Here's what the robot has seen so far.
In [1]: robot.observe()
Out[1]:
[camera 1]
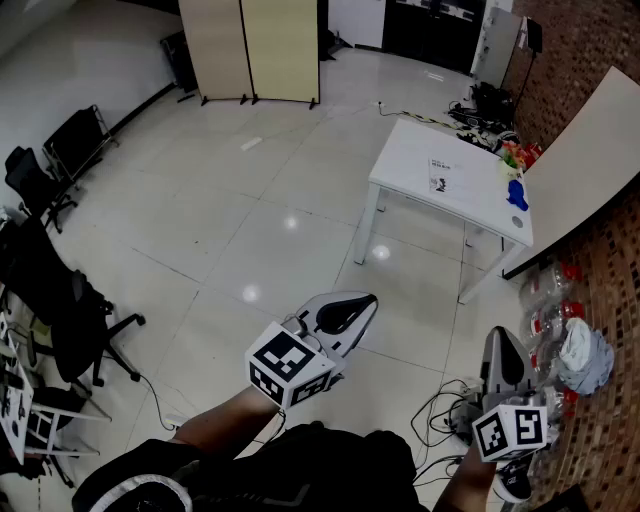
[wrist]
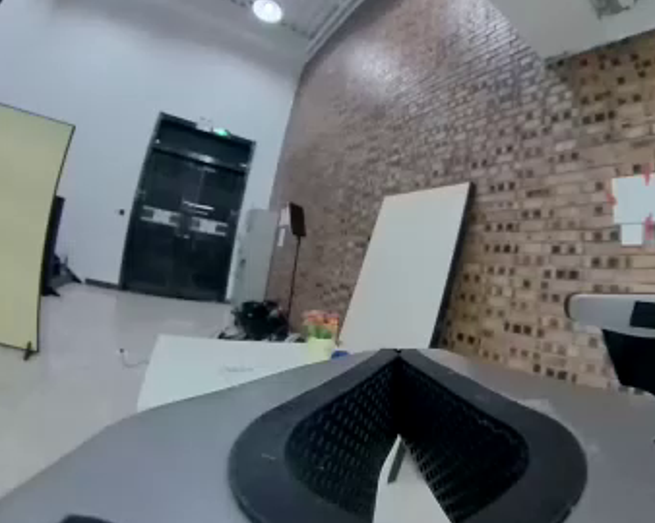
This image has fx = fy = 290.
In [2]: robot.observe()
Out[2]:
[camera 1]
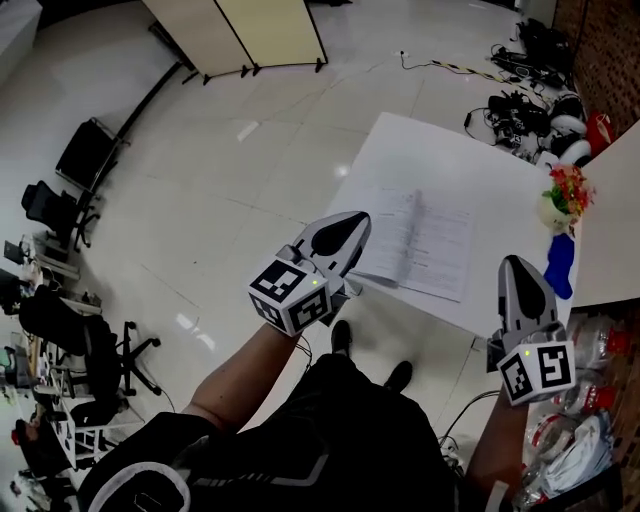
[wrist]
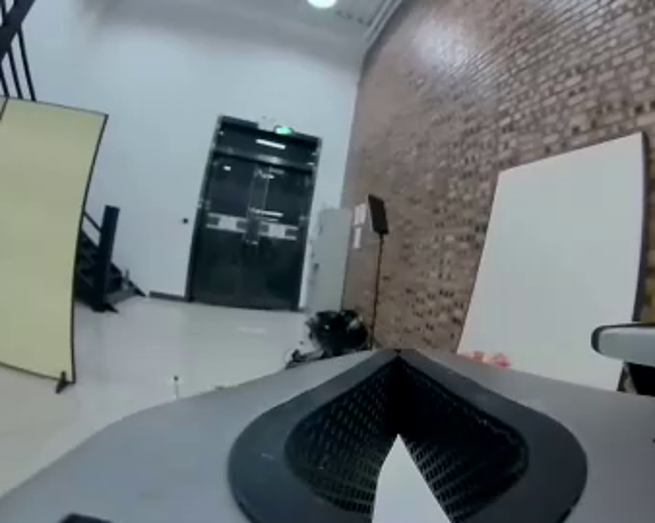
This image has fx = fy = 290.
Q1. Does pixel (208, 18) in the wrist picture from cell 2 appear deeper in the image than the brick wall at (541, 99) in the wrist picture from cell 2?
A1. yes

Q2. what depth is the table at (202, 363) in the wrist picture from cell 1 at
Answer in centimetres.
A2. 102 centimetres from the camera.

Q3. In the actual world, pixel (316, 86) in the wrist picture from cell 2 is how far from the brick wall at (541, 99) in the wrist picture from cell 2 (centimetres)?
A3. I get 488 centimetres.

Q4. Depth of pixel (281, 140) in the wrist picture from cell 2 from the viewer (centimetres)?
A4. Close to 517 centimetres.

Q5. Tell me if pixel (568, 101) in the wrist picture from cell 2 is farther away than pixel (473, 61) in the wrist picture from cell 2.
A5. no

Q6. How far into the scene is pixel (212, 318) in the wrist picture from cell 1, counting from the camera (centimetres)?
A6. 460 centimetres or so.

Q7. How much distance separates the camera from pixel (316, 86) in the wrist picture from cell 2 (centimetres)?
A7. About 515 centimetres.

